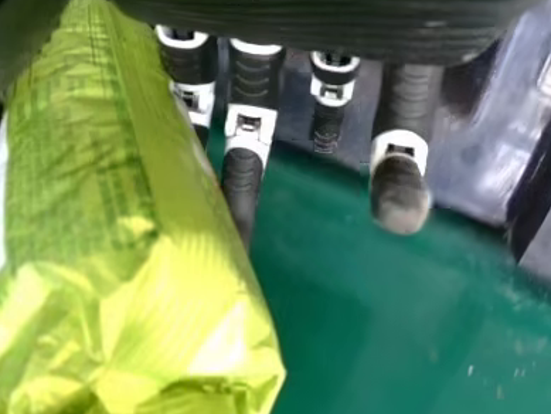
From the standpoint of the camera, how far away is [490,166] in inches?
7.31

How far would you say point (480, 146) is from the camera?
7.25 inches

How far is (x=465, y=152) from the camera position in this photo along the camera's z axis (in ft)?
0.615

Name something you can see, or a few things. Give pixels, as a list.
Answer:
- packet (121, 257)

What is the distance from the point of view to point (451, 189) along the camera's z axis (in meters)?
0.196
